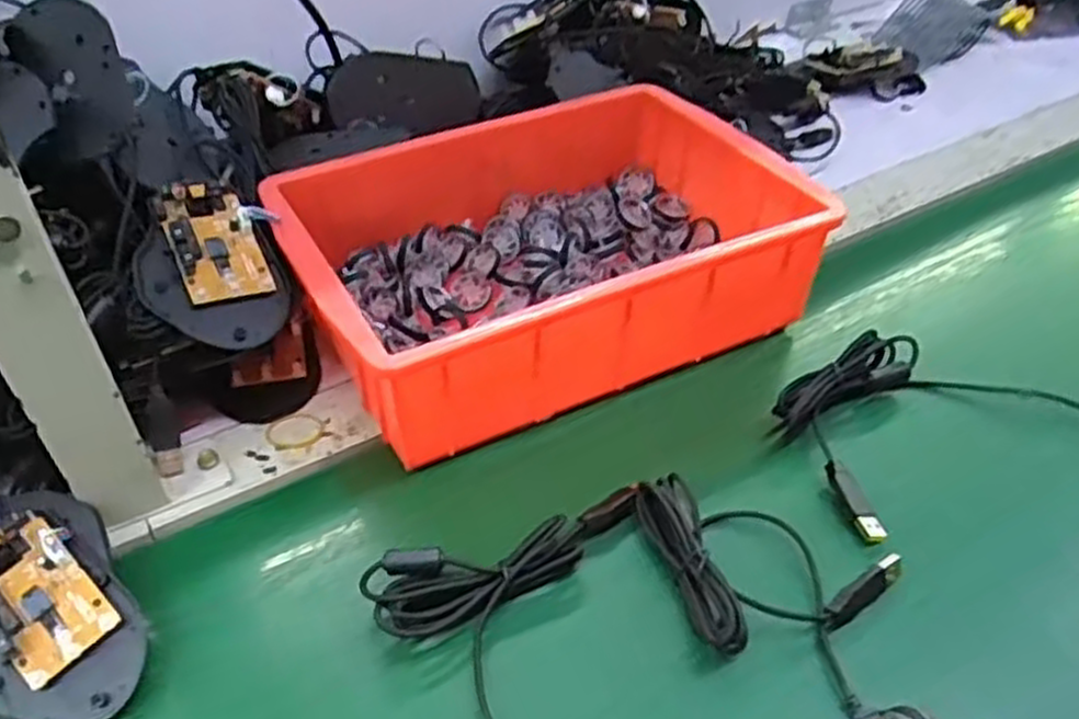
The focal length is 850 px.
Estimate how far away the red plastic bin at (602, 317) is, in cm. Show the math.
Endpoints: (347, 375), (831, 192)
Actual span ≈ 32.2 cm
Span in the image = √((831 − 347)² + (375 − 192)²) = 517 px
Depth = focal length × actual span ÷ span in the image = 850 × 32.2 ÷ 517 = 52.9 cm
